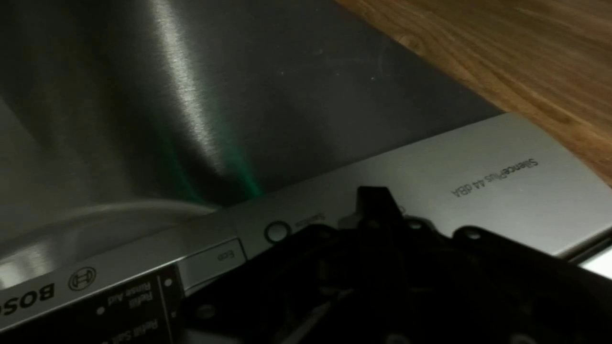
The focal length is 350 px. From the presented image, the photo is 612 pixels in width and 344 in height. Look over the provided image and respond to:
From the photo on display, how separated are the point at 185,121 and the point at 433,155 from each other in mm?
177

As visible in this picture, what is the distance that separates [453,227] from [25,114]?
1.048ft

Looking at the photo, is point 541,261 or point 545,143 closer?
point 541,261

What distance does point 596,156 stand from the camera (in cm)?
23.2

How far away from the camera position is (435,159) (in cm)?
20.7

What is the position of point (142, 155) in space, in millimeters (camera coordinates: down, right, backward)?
(-12, -113, -239)

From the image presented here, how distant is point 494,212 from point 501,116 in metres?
0.09

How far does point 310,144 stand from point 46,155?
0.598ft

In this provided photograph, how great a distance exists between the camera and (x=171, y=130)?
25.7cm

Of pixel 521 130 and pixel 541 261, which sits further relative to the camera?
pixel 521 130

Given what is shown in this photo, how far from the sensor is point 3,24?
0.38 meters

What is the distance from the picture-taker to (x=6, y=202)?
211mm

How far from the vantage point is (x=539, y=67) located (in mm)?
312

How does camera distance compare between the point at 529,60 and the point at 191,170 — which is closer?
the point at 191,170

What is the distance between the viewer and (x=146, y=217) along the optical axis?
0.20 meters

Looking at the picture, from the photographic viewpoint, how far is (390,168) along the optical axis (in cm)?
20.1

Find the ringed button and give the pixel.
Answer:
(277,233)

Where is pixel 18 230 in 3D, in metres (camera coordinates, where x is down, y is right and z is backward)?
(0.032, -0.162, -0.196)
